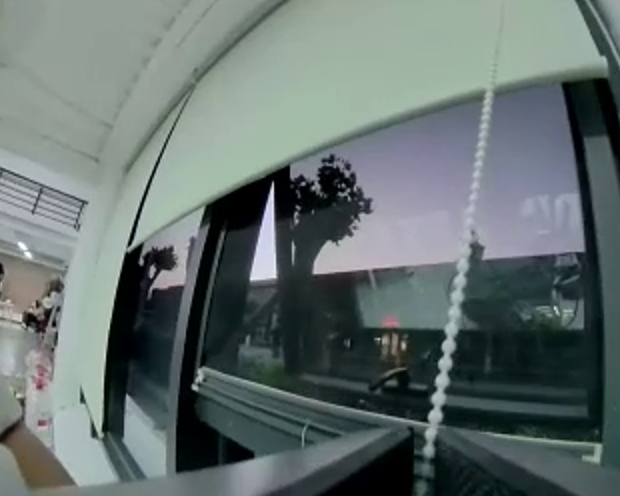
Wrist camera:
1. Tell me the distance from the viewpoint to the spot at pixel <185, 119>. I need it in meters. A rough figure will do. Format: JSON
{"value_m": 1.55}
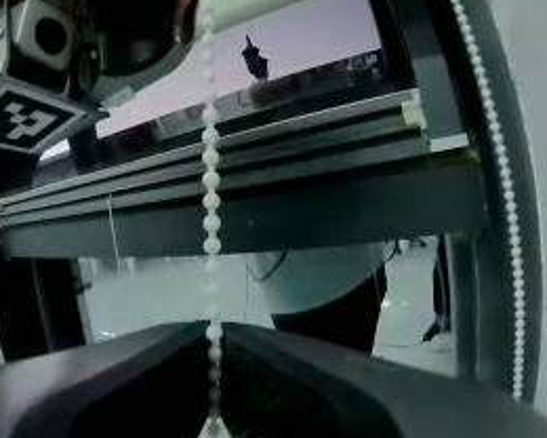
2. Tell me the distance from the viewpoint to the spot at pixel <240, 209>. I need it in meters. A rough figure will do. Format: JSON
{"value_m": 0.35}
